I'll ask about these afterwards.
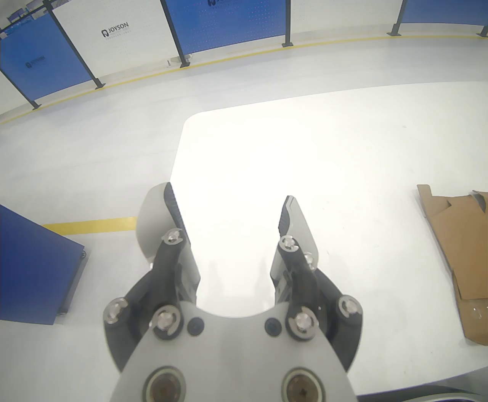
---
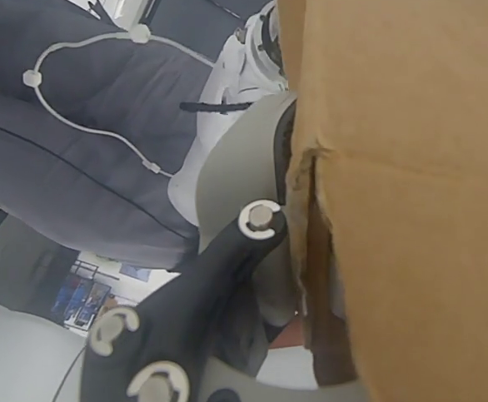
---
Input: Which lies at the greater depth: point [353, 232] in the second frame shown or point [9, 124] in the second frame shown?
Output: point [9, 124] in the second frame shown
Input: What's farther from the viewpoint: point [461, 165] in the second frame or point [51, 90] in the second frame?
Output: point [51, 90] in the second frame
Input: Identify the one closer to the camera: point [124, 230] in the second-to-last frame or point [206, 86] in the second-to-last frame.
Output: point [124, 230] in the second-to-last frame
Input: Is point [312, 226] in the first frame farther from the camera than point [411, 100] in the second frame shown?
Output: yes
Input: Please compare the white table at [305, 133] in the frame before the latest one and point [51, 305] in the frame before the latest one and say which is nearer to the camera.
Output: white table at [305, 133] in the frame before the latest one
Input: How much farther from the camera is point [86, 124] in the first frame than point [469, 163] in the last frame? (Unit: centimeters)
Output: 210.8
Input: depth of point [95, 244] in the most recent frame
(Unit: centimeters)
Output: 77.9
